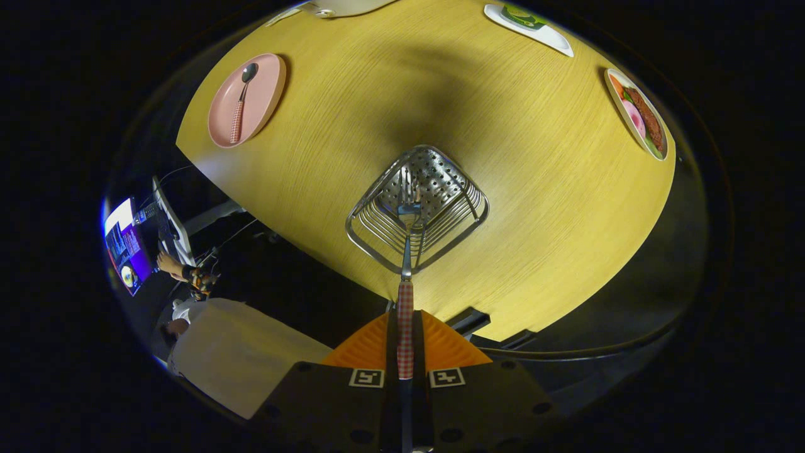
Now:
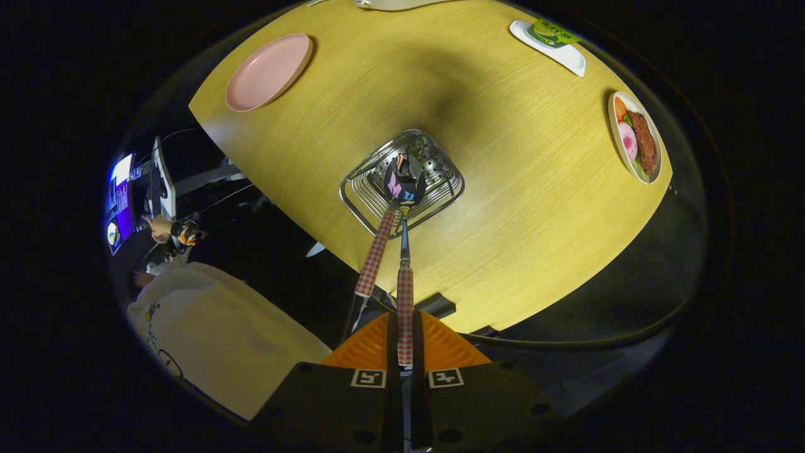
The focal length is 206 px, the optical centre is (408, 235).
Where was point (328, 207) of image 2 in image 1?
[342, 236]
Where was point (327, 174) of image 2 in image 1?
[335, 202]
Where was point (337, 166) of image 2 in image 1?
[343, 192]
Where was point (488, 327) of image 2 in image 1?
[525, 331]
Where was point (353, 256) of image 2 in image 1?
[378, 282]
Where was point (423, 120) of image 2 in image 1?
[425, 128]
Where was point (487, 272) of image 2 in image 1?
[520, 280]
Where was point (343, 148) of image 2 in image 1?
[345, 172]
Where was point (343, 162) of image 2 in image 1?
[348, 187]
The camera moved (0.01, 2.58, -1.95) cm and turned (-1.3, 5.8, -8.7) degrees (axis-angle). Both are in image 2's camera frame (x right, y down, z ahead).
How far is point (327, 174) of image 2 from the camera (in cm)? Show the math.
Same point in image 1: (335, 202)
Lens distortion: too large to triangulate
Estimated depth ≈ 26.4 cm
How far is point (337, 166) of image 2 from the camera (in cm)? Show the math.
Same point in image 1: (343, 192)
Lens distortion: too large to triangulate
Estimated depth ≈ 25.7 cm
